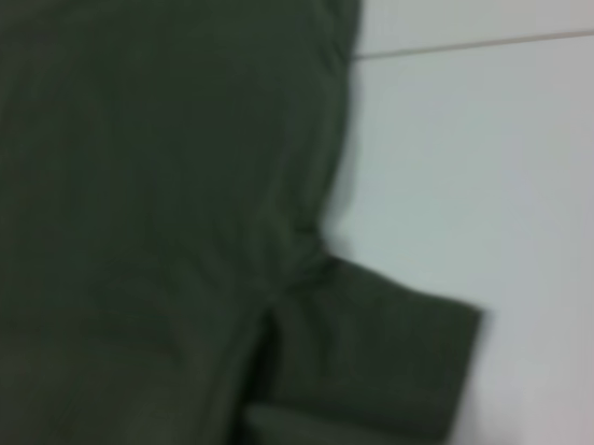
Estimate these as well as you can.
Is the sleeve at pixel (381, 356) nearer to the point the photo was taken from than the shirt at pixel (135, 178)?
yes

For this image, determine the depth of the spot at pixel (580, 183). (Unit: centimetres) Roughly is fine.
32 centimetres

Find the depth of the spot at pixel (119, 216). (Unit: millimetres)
407 millimetres

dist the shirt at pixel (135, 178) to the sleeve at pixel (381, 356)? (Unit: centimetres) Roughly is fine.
20 centimetres

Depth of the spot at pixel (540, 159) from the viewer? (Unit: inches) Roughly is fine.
13 inches

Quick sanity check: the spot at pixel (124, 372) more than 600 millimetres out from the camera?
no

